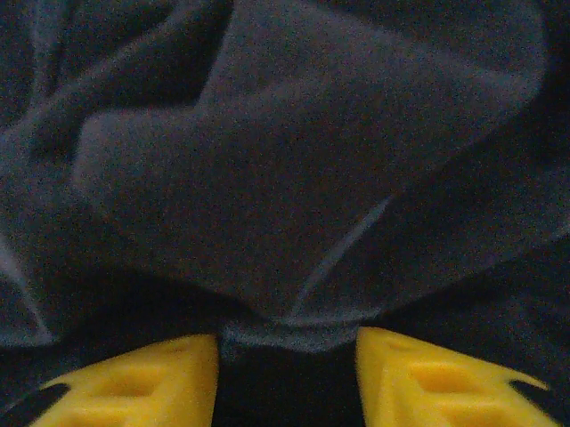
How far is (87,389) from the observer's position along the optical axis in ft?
0.207

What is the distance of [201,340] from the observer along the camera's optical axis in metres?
0.082

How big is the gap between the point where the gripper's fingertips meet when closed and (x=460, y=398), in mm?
45

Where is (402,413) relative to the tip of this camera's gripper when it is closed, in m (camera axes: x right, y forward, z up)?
(0.019, -0.034, 0.001)

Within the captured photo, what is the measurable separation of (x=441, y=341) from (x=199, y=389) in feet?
0.222

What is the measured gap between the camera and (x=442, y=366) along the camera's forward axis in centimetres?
7.0

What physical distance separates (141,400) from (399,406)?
0.147ft

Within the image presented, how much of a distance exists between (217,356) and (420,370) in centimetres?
5.0

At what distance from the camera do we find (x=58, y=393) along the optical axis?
6.2cm

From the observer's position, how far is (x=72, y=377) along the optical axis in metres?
0.067

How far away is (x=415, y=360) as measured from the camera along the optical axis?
0.234ft

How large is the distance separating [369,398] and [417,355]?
1.6 centimetres

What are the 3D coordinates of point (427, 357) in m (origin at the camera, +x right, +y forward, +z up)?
(0.031, 0.072, -0.030)

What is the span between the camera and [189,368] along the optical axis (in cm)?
7.0

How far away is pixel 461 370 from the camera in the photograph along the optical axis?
6.8 centimetres

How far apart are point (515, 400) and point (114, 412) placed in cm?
6.7

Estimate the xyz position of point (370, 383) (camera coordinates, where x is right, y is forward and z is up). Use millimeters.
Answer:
(20, 77, -37)

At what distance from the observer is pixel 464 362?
7.0cm

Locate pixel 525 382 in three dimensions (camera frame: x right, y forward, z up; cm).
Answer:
(4.4, 6.3, -3.0)

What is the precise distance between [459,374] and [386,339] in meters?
0.017
